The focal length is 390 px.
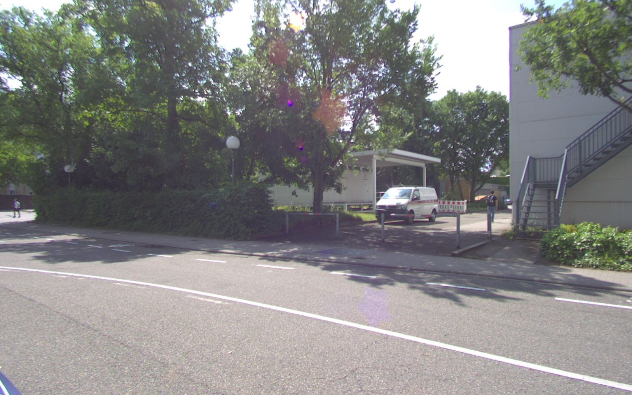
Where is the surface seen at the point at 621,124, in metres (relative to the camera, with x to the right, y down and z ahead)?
(10.27, -2.37, 13.22)

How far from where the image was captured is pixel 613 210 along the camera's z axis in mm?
13476

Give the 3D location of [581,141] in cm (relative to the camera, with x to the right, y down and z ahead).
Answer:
(876, -180, 1298)

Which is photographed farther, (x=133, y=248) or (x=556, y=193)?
(x=556, y=193)

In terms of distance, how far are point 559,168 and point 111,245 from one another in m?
16.6

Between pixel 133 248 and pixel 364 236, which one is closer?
pixel 133 248

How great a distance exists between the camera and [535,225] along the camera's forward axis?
1222 centimetres

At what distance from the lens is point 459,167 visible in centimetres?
4951

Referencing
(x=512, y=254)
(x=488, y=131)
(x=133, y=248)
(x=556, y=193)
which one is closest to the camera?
(x=512, y=254)

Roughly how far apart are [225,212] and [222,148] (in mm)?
4624

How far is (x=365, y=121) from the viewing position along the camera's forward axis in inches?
737

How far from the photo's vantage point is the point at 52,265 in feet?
30.1

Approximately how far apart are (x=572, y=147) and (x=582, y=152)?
671 millimetres

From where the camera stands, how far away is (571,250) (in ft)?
28.2

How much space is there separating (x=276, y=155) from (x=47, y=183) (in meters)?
19.5

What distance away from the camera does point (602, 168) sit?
13615mm

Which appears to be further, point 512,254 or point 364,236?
point 364,236

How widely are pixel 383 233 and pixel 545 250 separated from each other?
6.11 m

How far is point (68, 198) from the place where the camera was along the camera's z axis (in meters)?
23.9

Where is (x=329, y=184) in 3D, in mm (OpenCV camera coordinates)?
(683, -655, 20257)

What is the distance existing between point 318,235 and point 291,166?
8484mm

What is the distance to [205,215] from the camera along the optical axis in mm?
15547

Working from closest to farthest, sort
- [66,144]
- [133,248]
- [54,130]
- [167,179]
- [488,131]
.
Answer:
[133,248], [167,179], [66,144], [54,130], [488,131]
